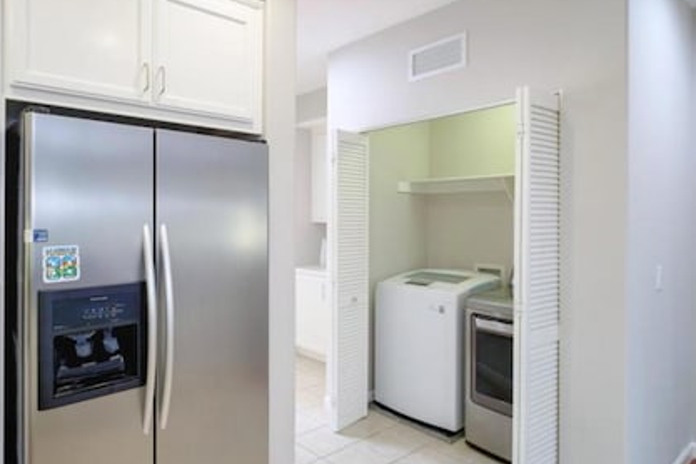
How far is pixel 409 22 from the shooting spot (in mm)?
3053

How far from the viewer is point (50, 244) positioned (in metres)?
1.32

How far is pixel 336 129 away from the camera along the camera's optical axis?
3289 millimetres

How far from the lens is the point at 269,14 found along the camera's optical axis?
6.55 ft

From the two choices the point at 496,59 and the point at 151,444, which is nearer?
the point at 151,444

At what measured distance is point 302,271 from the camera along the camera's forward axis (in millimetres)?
4811

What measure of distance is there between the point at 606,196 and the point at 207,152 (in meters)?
1.83

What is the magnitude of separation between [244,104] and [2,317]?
3.93 feet

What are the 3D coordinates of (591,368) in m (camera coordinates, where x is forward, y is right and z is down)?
(2.32, 1.14, 0.64)

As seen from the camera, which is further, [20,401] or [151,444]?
[151,444]

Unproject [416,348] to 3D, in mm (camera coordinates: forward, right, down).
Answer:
(3295, 461, 809)

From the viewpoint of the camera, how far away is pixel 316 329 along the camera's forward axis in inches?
186

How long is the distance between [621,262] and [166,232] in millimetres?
2003

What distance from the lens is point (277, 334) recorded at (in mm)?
2086

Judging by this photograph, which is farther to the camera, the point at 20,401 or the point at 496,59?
the point at 496,59

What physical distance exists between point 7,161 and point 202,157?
639 millimetres

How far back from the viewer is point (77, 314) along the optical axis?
1398mm

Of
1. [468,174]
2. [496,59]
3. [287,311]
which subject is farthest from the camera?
[468,174]

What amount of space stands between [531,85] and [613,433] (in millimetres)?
1731

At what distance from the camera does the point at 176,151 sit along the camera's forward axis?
1.61m

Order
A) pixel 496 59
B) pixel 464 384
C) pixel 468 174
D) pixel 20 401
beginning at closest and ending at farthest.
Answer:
pixel 20 401, pixel 496 59, pixel 464 384, pixel 468 174

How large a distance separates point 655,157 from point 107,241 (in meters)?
2.59

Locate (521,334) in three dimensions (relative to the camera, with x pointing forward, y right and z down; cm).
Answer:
(224, 80, 47)
